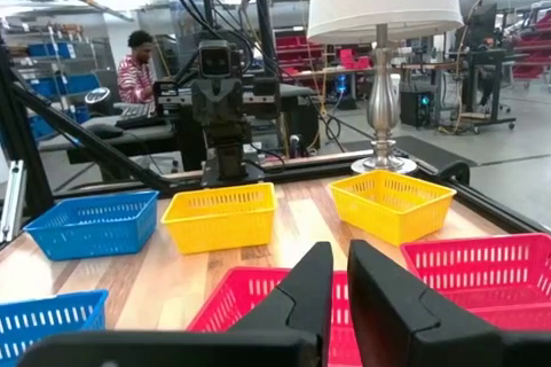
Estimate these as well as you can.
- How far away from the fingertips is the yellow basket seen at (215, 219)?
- I'd put it at 0.410 metres.
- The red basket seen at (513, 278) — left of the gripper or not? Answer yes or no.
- No.
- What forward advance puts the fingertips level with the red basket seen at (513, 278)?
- Something like 0.231 metres.
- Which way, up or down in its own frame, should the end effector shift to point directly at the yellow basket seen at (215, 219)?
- You'd move down.
